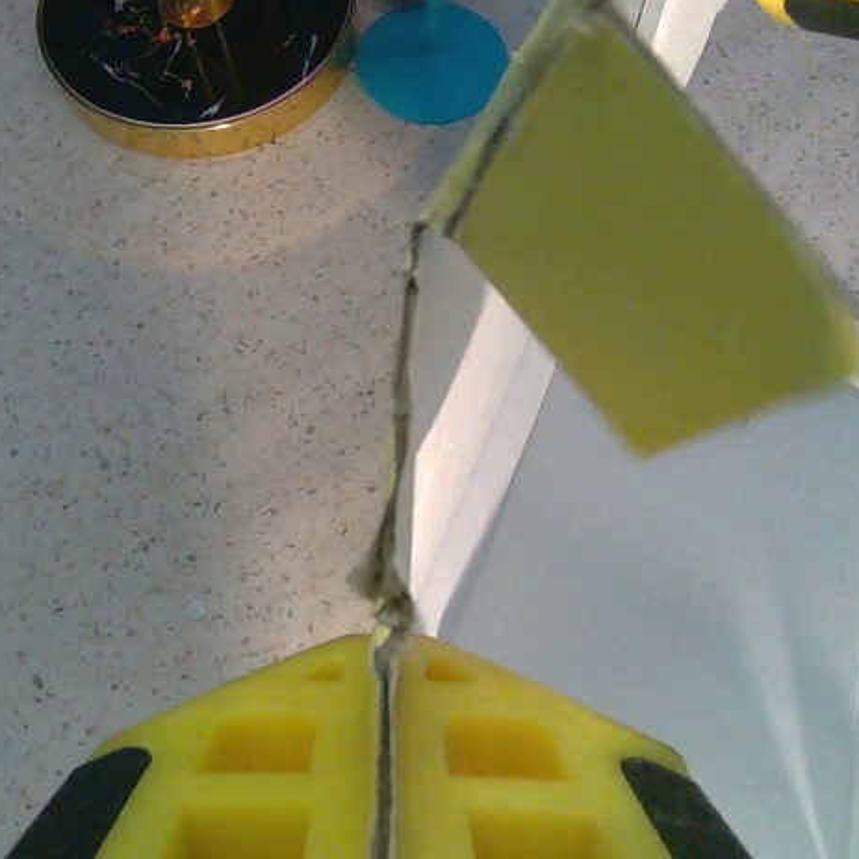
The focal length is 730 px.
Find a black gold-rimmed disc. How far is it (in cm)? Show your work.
Location: (166, 89)
Edge pixels: (47, 63), (347, 63)
Apparent size = 347 − 47 = 300 px
Actual size ≈ 14.1 cm
Distance from the camera = focal length × actual size ÷ apparent size = 730 × 14.1 ÷ 300 = 34.3 cm
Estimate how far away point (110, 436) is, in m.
0.299
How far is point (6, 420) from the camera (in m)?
0.303
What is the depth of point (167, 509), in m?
0.289
